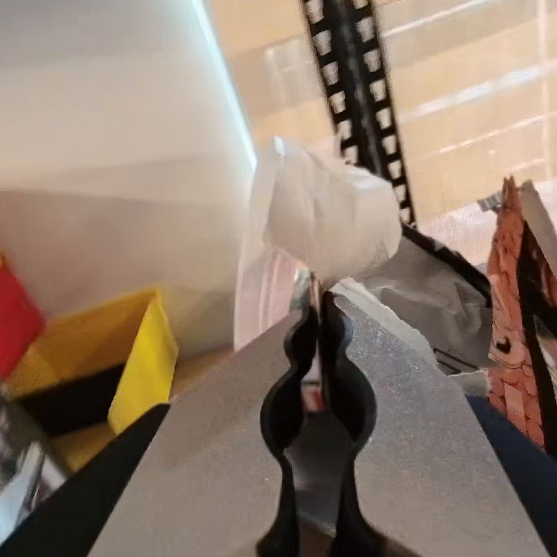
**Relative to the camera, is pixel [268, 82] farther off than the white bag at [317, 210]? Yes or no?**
yes

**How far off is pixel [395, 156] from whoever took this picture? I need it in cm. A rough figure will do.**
About 62 cm from the camera.

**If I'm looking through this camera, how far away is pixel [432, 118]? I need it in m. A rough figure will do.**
Close to 0.62 m.

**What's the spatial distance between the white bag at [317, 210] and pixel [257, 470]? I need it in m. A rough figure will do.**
The distance is about 0.08 m.

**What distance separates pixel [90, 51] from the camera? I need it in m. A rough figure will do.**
It's about 0.61 m away.

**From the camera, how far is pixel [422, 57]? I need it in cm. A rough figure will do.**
I'd estimate 59 cm.

